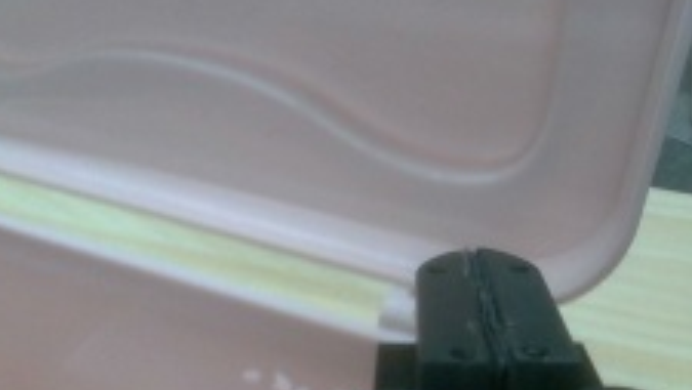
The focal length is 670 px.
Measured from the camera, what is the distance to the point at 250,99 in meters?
0.148

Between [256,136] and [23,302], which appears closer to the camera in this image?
[256,136]

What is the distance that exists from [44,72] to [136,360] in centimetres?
8.6

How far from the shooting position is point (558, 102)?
11.0 cm

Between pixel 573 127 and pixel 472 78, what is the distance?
20mm

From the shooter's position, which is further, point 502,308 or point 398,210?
point 398,210

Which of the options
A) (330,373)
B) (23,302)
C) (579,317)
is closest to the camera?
(330,373)

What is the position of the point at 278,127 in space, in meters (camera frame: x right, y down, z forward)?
(-0.014, -0.014, 0.148)

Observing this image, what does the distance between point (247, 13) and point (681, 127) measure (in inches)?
59.76

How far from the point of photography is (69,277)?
0.191 metres

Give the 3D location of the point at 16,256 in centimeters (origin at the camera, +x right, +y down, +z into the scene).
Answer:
(-9.1, 1.8, 19.3)

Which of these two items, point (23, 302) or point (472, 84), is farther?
point (23, 302)

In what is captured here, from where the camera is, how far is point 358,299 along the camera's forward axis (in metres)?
0.322

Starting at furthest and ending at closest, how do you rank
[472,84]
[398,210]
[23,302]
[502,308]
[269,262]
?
1. [269,262]
2. [23,302]
3. [398,210]
4. [472,84]
5. [502,308]

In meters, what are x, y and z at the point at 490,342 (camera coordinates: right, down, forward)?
(0.019, 0.019, 0.083)

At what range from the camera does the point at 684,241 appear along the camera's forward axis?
1.082 ft

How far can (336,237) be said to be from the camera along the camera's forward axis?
0.497 ft

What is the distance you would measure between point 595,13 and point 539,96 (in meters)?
0.017

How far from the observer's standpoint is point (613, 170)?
0.110m

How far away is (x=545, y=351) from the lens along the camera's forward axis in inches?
3.04

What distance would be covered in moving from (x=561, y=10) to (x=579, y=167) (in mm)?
27

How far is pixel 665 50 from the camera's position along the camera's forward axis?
96 millimetres
